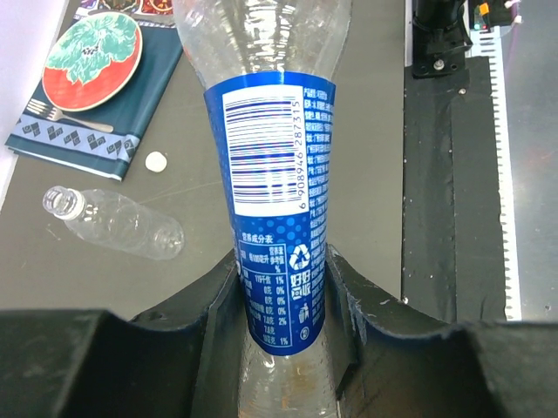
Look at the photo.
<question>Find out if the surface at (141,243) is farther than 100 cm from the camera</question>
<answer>no</answer>
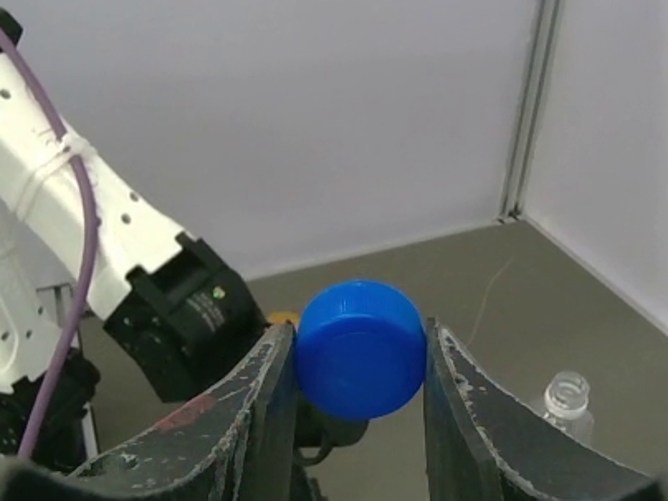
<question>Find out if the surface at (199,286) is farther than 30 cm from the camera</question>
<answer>yes</answer>
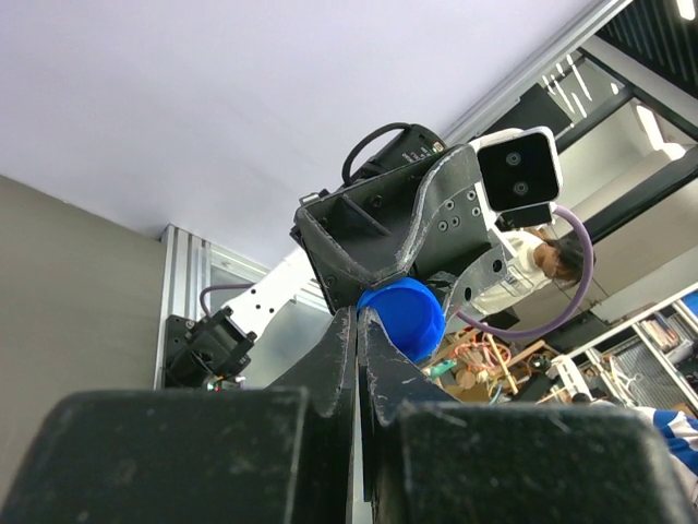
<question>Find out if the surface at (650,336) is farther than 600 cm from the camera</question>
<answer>no</answer>
